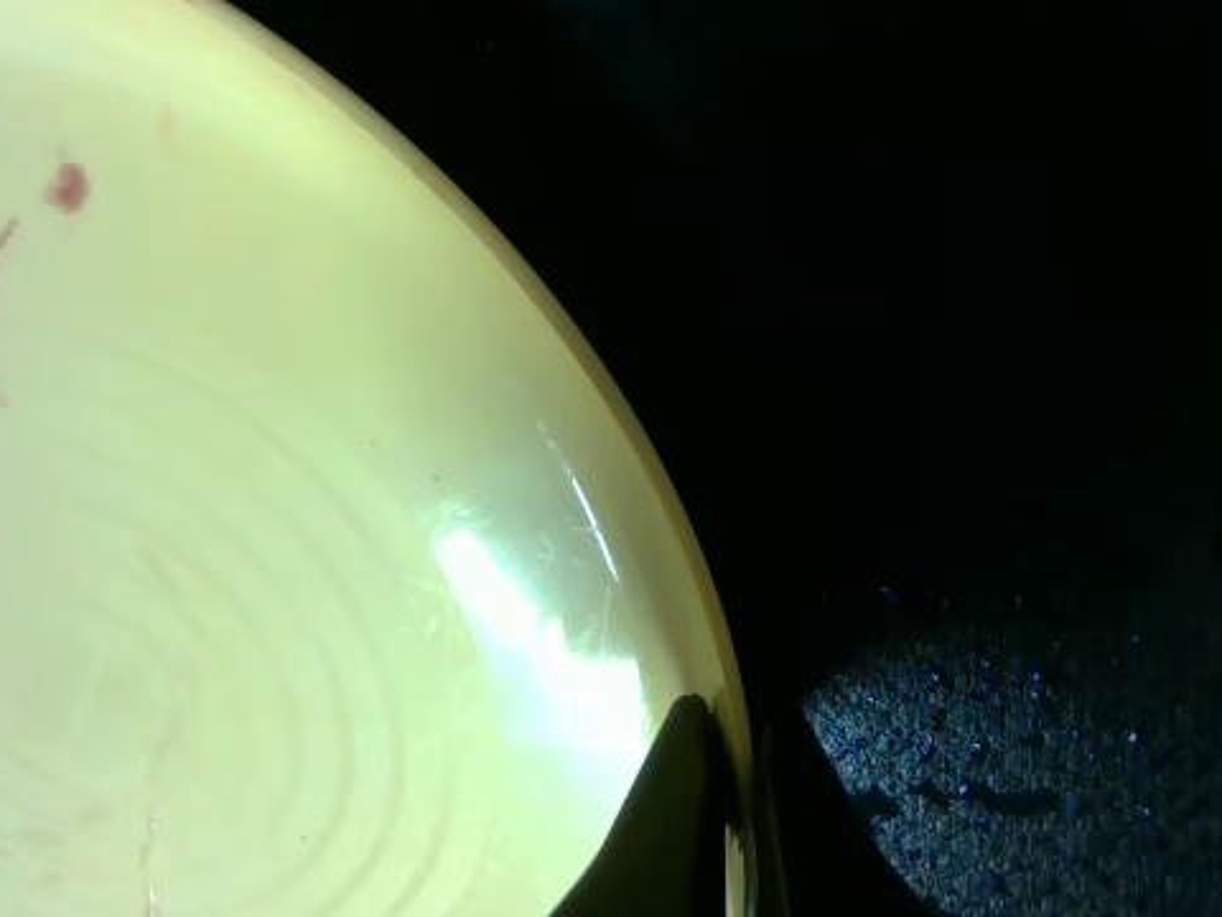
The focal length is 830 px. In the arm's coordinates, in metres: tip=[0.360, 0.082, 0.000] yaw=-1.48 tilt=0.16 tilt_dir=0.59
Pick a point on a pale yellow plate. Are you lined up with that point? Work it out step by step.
Pale yellow plate: pixel (316, 627)
Where the gripper would land: (716, 718)
Offset right in the picture ≈ -0.049 m
Offset up in the picture ≈ 0.012 m
Picture right, in the arm's axes = (cos(yaw), sin(yaw)) = (cos(-1.48), sin(-1.48)) = (0.091, -0.996)
Picture up, in the arm's axes = (-sin(yaw), cos(yaw)) = (0.996, 0.091)
Move = offset right × picture right + offset up × picture up = -0.049 × (0.091, -0.996) + 0.012 × (0.996, 0.091) = (0.007, 0.050) m
Target = tip + move = (0.360, 0.082) + (0.007, 0.050) = (0.367, 0.132) m
Distance to move = √(0.007² + 0.050²) = 0.050 m
Lined up (within 0.02 m)? 0.050 ≥ 0.02, so no
